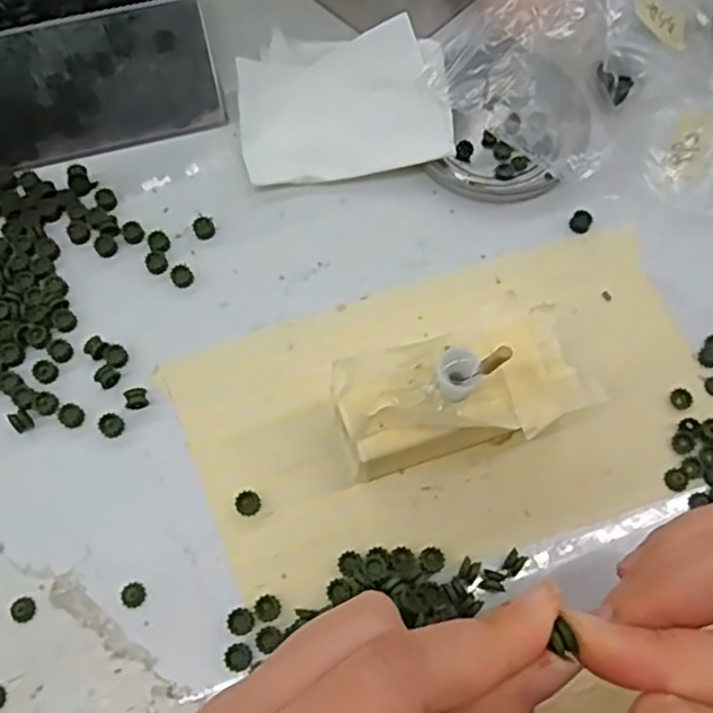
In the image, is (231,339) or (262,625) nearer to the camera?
(262,625)

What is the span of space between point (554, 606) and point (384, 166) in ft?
0.661

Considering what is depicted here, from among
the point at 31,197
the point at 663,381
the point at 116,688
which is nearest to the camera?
the point at 116,688

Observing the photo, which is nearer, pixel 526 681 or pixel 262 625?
pixel 526 681

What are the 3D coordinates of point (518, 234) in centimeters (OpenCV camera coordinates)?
(6.8, -5.2, 30.0)

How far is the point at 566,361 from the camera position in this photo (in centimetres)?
24.5

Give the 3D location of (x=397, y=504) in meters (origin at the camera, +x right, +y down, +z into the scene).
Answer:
(0.015, 0.054, 0.258)

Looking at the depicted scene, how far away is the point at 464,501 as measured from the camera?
25.9 centimetres

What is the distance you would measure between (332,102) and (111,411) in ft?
0.533

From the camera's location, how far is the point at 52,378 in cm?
27.6

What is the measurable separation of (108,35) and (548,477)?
282mm

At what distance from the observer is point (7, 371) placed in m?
0.275

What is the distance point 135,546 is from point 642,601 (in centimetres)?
17.0

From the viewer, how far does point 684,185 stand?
0.300 m

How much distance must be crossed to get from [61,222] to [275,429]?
0.426 ft

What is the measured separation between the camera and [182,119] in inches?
12.45

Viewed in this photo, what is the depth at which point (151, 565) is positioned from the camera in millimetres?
252

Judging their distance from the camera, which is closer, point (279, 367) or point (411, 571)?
point (411, 571)

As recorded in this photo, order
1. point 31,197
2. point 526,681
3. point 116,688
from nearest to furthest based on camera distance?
point 526,681 → point 116,688 → point 31,197

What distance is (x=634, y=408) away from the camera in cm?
27.2

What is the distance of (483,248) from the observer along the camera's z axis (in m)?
0.298

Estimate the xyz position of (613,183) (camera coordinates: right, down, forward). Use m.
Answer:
(0.109, -0.074, 0.303)

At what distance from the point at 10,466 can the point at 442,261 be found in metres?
0.186
